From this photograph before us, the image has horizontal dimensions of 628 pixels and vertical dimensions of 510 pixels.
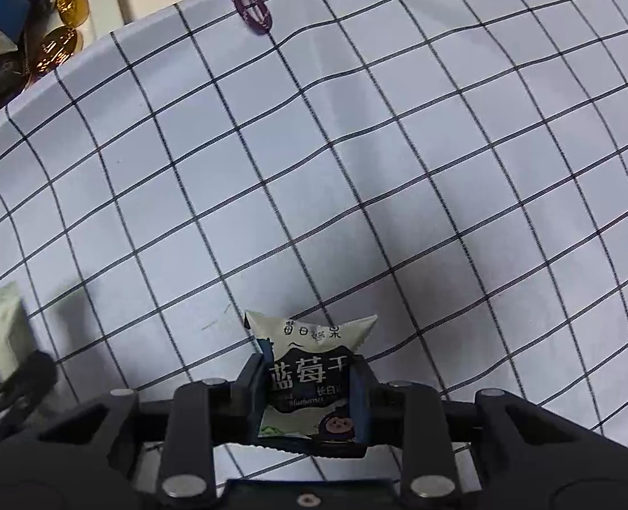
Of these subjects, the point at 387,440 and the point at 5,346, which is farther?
the point at 5,346

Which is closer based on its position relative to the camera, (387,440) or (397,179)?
(387,440)

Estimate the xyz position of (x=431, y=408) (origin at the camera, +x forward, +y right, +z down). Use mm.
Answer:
(81, 24, 32)

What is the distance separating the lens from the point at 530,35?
0.672 feet

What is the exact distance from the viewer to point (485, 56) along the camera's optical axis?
20.6cm

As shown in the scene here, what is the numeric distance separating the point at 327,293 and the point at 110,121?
0.16 metres

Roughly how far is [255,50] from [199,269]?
125mm

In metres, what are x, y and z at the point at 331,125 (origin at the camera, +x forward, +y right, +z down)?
(0.205, 0.009, -0.065)

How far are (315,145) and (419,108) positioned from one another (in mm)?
58

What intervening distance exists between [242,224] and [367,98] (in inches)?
3.64

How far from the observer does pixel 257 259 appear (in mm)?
210

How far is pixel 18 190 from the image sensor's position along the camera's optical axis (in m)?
0.22

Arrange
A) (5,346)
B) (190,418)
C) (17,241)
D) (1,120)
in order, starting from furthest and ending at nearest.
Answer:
1. (17,241)
2. (1,120)
3. (5,346)
4. (190,418)

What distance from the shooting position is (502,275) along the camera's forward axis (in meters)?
0.20

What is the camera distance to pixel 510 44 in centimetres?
20.5

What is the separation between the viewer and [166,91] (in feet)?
0.72

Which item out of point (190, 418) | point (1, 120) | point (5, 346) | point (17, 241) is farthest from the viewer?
point (17, 241)

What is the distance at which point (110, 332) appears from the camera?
0.705ft

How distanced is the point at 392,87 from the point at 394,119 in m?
0.02

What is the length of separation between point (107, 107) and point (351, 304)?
177 mm

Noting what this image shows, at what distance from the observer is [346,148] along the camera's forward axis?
204mm

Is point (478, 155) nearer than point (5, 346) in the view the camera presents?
No

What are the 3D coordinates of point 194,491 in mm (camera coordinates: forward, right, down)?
(54, -18, 35)
